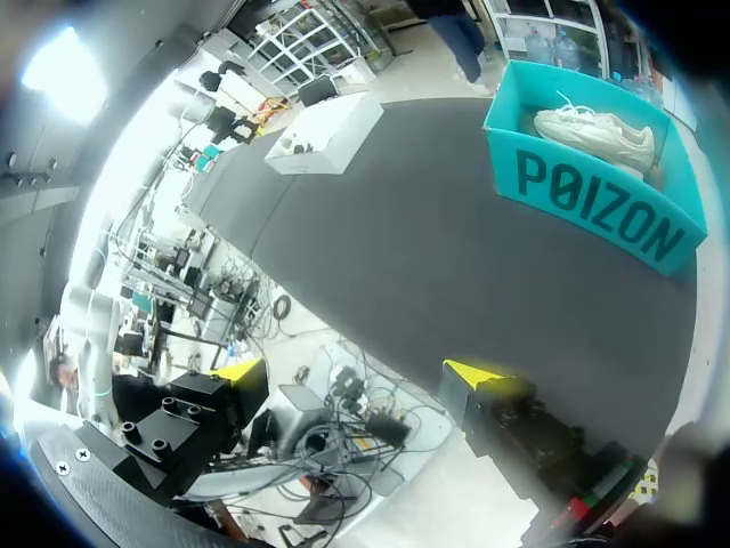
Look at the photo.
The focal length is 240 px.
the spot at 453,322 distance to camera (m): 0.36
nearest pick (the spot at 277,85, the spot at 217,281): spot at 217,281
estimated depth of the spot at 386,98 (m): 2.13
